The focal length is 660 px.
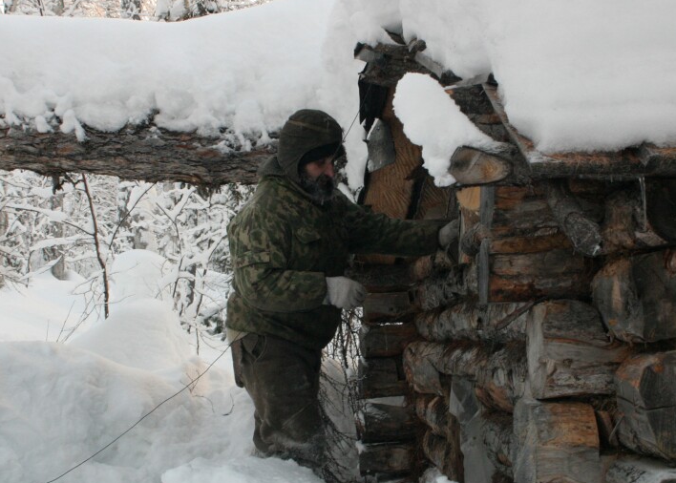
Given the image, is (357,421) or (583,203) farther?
(357,421)

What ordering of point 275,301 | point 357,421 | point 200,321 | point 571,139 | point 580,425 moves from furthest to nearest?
point 200,321 → point 357,421 → point 275,301 → point 580,425 → point 571,139

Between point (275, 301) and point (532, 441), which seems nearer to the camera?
point (532, 441)

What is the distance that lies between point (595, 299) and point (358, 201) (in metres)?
2.29

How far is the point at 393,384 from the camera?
179 inches

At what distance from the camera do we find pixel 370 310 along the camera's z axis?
455 centimetres

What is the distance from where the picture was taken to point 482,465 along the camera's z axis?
9.53 feet

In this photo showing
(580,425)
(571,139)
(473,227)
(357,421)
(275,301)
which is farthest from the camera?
(357,421)

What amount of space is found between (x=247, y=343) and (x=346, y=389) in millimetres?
1326

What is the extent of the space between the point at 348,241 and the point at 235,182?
140 centimetres

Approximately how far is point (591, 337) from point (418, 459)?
2.42 meters

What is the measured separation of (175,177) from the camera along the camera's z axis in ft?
16.0

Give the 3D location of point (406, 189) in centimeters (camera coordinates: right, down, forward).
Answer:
(42, -32, 407)

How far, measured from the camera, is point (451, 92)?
2.13 metres

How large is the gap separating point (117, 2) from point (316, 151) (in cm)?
1725

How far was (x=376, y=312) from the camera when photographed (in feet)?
15.1

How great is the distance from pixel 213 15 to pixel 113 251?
9.89m

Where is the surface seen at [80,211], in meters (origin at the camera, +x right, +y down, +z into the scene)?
(-6.13, -0.72, 15.56)

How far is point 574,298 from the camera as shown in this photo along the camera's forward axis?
2.28 metres

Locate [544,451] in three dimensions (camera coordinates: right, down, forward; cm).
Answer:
(67, 68, 216)

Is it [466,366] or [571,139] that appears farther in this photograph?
[466,366]

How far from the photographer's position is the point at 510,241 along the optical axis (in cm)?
236

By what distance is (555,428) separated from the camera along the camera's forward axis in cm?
215
